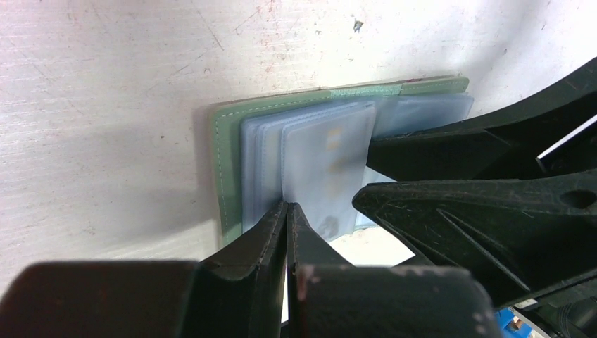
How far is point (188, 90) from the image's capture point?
0.11 meters

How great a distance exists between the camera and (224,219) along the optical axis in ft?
0.49

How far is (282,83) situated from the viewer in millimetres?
128

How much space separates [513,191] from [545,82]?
0.683ft

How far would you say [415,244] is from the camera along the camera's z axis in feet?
0.47

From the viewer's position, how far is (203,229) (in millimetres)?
149

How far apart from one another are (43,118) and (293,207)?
92mm

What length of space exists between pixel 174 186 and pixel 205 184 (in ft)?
0.04

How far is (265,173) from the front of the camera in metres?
0.14

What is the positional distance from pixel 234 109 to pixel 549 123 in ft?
0.48

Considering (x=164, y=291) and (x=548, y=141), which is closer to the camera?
(x=164, y=291)

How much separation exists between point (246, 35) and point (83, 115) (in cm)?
6.1

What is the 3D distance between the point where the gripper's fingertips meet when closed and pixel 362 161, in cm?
5.3

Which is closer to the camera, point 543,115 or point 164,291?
point 164,291

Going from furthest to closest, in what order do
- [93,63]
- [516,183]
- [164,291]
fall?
1. [516,183]
2. [93,63]
3. [164,291]

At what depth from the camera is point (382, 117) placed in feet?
0.54

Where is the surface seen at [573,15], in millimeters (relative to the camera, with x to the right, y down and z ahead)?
(201, -114, 219)

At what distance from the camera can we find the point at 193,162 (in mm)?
126

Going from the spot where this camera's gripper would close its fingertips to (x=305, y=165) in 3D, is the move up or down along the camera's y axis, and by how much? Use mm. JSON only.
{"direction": "up", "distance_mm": 20}

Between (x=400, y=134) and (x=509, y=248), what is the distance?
0.08 m

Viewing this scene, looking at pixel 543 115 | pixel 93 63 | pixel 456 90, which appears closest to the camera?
pixel 93 63

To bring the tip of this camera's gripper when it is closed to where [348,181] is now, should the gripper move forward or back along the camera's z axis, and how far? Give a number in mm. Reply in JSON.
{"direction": "forward", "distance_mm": 23}

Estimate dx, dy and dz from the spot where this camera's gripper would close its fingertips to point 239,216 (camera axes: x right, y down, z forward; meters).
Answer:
(-0.024, 0.005, 0.003)

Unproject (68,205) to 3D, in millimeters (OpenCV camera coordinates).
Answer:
(-83, 12, 110)

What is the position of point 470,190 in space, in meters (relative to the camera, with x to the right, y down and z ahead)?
(0.070, 0.007, 0.122)

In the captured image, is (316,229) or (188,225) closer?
(188,225)

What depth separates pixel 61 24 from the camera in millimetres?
83
